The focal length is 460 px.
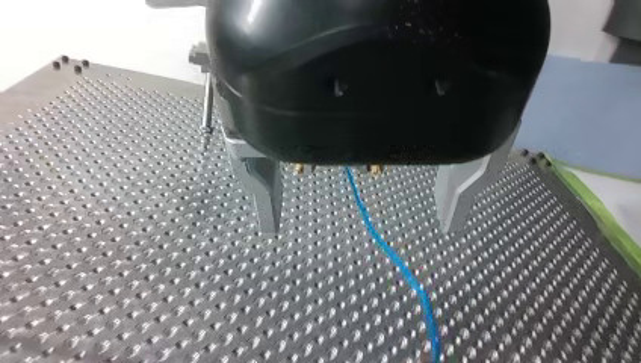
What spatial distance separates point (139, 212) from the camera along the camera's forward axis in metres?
0.439

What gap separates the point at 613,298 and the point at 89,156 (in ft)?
1.931

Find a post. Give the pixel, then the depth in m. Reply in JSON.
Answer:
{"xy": [206, 106], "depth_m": 0.600}

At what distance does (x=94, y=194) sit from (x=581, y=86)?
904mm

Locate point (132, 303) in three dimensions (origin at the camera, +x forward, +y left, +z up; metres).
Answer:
(0.347, 0.144, -0.084)

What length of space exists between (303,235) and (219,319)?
5.51 inches

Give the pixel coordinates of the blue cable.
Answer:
(393, 257)

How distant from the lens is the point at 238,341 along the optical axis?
0.339m

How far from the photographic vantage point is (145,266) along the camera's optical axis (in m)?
0.383

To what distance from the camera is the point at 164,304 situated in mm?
353

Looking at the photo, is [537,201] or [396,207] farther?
[537,201]

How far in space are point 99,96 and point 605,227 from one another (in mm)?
720

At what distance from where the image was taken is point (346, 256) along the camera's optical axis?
0.459 metres

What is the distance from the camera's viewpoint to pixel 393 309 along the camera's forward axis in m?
0.413

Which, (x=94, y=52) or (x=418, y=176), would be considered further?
(x=94, y=52)

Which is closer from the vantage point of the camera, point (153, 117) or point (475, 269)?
point (475, 269)

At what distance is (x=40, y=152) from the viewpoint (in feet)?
1.603

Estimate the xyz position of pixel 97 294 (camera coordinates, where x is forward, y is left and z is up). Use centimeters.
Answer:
(34.7, 17.0, -7.7)

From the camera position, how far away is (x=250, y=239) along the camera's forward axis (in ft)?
1.457
